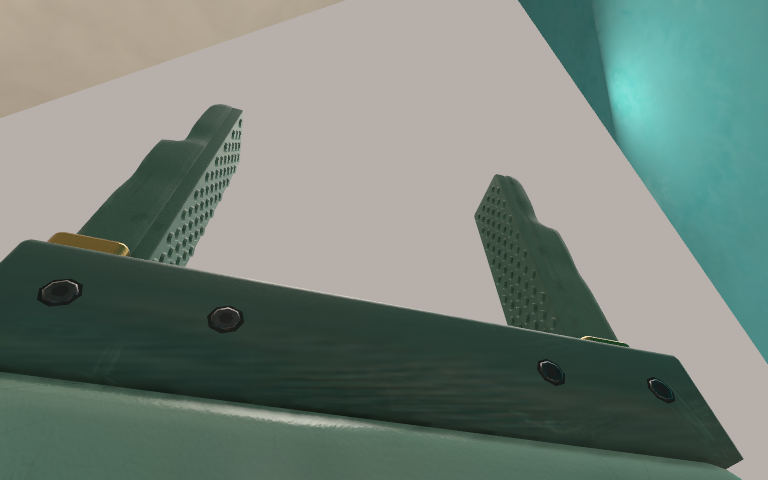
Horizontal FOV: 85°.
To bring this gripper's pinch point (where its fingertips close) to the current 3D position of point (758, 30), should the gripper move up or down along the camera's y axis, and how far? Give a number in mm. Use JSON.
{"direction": "up", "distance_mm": 486}

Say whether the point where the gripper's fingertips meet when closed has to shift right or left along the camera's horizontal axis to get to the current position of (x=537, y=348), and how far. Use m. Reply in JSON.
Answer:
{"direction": "right", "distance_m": 0.031}

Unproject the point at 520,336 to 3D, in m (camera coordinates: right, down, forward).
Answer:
(0.023, 0.016, 0.072)

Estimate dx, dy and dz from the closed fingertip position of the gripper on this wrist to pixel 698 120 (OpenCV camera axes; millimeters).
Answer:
(967, -340, 1142)

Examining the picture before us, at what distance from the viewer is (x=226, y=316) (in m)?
0.058

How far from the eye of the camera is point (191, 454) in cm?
4.4

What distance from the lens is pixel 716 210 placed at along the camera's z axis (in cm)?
134.3

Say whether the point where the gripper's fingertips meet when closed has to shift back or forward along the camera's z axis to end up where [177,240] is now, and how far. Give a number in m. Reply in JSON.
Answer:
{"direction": "back", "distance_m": 0.057}

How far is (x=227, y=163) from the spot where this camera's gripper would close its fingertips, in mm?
48

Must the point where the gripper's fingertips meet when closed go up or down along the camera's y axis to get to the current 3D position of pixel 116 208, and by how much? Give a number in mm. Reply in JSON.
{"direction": "down", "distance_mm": 19}

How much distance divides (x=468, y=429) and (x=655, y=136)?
176.1cm

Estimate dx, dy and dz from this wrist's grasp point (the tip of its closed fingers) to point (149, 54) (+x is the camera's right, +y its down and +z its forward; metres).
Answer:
(-1.178, -0.910, 1.981)

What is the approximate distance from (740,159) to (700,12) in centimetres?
42.4

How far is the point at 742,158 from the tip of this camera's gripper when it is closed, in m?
1.470

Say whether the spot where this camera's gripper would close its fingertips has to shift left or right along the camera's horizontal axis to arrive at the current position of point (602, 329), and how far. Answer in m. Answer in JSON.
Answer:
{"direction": "right", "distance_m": 0.057}

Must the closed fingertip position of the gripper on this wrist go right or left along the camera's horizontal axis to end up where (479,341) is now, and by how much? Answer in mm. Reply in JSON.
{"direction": "right", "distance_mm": 21}

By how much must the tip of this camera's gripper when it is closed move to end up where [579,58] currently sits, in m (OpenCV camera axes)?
(0.819, -0.729, 1.608)

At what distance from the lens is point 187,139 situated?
0.374 feet

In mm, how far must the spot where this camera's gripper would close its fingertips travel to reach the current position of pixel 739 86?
1420

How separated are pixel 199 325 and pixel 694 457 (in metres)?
0.075
